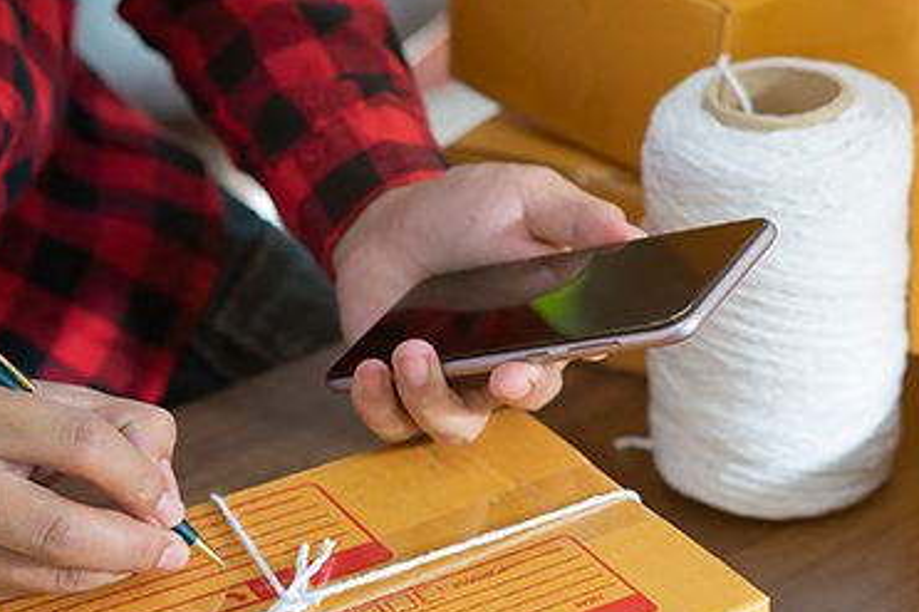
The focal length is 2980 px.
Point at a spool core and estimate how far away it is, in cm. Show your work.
Position in the image: (776, 97)
Endpoints: (704, 100), (850, 97)
Size in pixels = √((850 − 704)² + (100 − 97)²) = 146 px
Actual size ≈ 5.0 cm
Distance from the camera = focal length × actual size / size in pixels = 2980 × 5.0 / 146 = 102.1 cm
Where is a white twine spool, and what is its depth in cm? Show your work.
Position in the image: (801, 303)
Endpoints: (781, 516), (791, 60)
Size in pixels = √((791 − 781)² + (516 − 60)²) = 456 px
Actual size ≈ 15.3 cm
Distance from the camera = focal length × actual size / size in pixels = 2980 × 15.3 / 456 = 100.0 cm
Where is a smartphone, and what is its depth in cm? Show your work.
Position in the image: (570, 303)
Endpoints: (328, 372), (774, 239)
Size in pixels = √((774 − 328)² + (372 − 239)²) = 465 px
Actual size ≈ 14.8 cm
Distance from the camera = focal length × actual size / size in pixels = 2980 × 14.8 / 465 = 94.8 cm
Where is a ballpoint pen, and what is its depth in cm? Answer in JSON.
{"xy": [8, 380], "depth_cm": 91.5}
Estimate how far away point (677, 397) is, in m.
1.018
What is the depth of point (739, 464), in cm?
100.8
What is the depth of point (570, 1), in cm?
112.8
